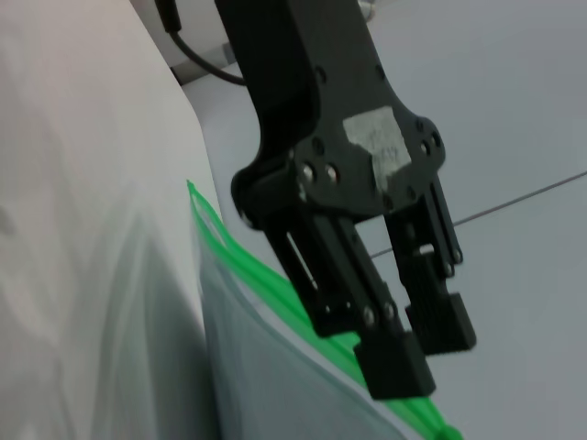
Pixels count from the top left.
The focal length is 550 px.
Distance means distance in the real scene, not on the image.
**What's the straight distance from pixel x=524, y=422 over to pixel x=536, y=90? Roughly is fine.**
35 cm

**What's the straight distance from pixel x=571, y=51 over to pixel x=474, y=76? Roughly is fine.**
10 cm

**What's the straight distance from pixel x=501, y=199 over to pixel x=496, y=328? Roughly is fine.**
13 cm

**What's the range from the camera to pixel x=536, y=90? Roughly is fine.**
60 cm

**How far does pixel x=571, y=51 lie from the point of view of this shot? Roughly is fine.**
61 cm

